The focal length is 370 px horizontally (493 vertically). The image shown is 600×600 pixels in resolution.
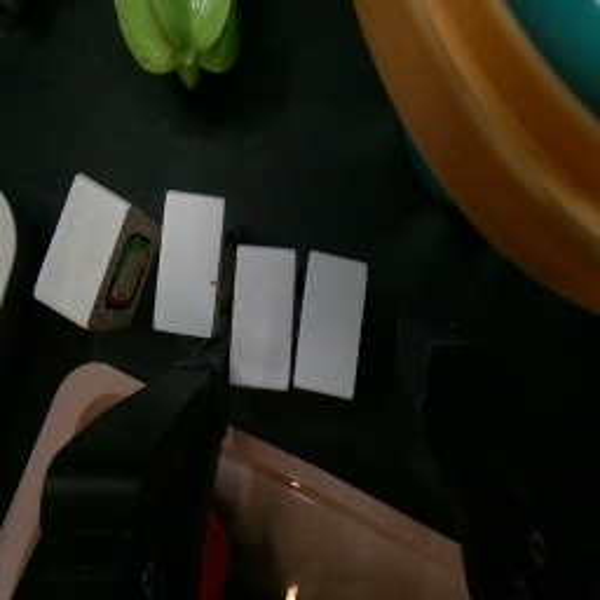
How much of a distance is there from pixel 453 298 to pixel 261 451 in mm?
104

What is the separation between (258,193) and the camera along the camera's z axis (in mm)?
181

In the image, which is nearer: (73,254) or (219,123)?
(73,254)

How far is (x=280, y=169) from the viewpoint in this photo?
181 millimetres

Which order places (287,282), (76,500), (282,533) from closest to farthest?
1. (76,500)
2. (287,282)
3. (282,533)

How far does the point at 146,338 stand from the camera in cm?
17.9

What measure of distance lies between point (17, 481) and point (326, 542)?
151 mm

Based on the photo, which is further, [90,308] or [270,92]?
[270,92]

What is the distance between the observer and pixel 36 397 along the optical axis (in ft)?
0.586

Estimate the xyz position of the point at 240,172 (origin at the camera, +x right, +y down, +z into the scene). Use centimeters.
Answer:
(-3.0, -4.7, 18.2)

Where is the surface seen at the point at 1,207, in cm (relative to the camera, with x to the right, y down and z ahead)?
(-12.2, -2.8, 14.8)

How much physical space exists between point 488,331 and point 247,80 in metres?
0.149

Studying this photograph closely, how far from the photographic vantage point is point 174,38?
14.8 centimetres

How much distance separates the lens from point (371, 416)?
0.173m

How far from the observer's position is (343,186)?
17.9 centimetres

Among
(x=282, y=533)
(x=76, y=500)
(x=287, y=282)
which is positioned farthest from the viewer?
(x=282, y=533)

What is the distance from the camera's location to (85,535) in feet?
0.228

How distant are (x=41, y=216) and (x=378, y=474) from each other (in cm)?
19.2

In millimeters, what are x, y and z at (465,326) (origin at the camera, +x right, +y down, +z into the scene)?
(77, 10, 174)

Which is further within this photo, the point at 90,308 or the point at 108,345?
the point at 108,345

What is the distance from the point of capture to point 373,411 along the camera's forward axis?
0.173 m

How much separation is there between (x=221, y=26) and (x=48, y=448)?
0.514ft
